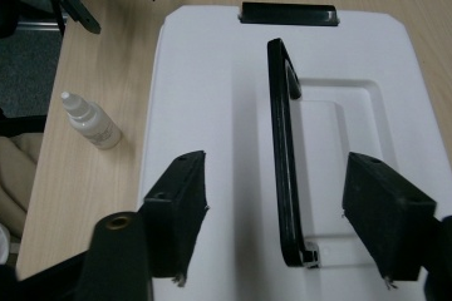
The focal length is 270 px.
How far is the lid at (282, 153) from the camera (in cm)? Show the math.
Real size ≈ 17.7 cm
Edges: (143, 153), (445, 153)
Apparent size = 445 − 143 = 302 px
Depth = focal length × real size / apparent size = 270 × 17.7 / 302 = 15.8 cm
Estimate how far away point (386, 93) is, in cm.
17.7
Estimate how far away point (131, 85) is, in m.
0.326
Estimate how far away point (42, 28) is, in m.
1.081
